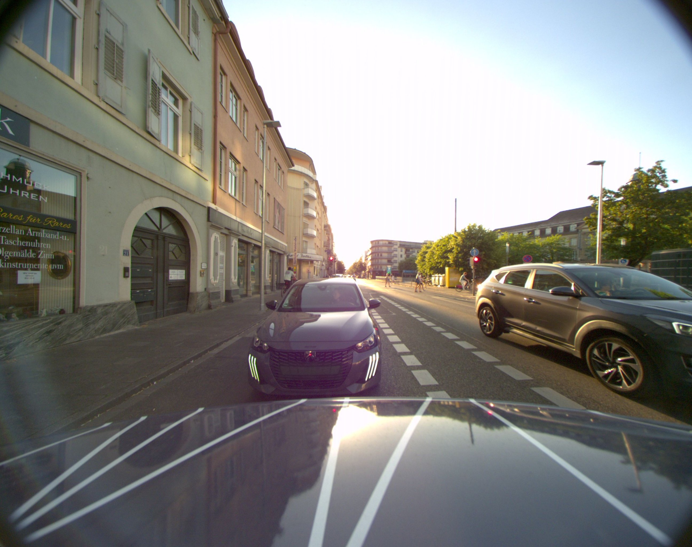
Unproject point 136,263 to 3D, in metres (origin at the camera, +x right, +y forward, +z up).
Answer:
(-5.48, 6.33, 0.33)

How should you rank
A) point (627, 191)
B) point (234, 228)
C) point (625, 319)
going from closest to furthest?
1. point (625, 319)
2. point (234, 228)
3. point (627, 191)

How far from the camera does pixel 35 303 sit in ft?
16.3

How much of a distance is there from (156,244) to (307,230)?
31108mm

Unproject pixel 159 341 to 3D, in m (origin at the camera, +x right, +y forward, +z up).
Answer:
(-4.22, 5.47, -1.46)

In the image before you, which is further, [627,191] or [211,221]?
[627,191]

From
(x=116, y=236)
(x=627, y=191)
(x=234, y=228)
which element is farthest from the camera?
(x=627, y=191)

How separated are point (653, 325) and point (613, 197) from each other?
17851mm

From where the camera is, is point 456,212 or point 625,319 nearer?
point 625,319

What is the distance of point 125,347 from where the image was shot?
4975 mm

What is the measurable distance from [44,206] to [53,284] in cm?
149

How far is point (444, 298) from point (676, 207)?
11827mm

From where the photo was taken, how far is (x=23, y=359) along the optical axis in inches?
153

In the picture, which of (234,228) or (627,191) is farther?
(627,191)

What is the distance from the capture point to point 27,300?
4.89 m

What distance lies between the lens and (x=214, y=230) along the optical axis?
935cm

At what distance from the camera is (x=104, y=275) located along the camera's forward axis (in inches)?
206

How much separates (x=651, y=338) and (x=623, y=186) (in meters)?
18.9

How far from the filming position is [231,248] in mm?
10823

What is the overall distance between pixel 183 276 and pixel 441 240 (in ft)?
108

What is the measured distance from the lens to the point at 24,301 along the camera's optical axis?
4.92m

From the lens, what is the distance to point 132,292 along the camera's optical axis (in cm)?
625

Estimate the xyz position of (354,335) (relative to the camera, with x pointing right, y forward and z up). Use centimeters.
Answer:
(9, 311, -75)
